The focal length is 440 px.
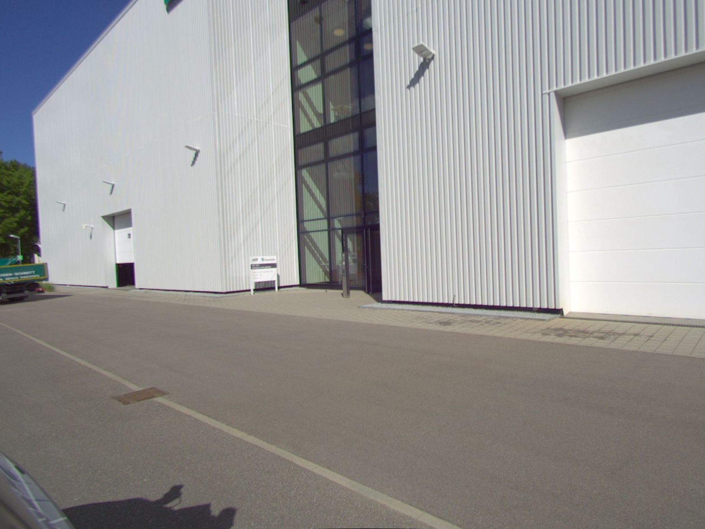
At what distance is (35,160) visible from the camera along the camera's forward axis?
1535 inches

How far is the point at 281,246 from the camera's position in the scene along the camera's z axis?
65.2 ft

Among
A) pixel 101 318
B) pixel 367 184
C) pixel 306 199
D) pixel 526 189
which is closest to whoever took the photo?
pixel 526 189

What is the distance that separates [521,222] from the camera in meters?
9.03

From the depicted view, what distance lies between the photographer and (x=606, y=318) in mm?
8379

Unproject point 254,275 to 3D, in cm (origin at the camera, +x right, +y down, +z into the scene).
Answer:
(-394, 44, 1791)

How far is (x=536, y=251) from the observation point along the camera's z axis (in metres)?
8.85

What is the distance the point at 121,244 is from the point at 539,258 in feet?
84.4

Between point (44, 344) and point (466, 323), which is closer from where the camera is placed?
point (466, 323)

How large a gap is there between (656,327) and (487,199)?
4013 millimetres

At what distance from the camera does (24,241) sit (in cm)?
5203

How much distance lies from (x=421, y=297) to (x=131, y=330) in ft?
23.7

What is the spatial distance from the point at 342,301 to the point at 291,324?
457cm

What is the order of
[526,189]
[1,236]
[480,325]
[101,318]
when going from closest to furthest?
[480,325], [526,189], [101,318], [1,236]

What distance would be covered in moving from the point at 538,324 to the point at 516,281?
4.14 ft

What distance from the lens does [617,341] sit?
253 inches

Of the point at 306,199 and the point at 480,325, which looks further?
the point at 306,199

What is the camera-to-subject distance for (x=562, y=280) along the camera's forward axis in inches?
340

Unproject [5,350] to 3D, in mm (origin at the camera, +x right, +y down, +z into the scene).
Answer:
(-6754, 1637, 8885)

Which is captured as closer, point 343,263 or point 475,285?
point 475,285

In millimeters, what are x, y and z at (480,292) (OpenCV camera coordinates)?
(2886, 610, 9779)

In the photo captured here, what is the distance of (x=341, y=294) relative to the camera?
17.0 metres

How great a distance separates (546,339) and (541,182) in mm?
3386
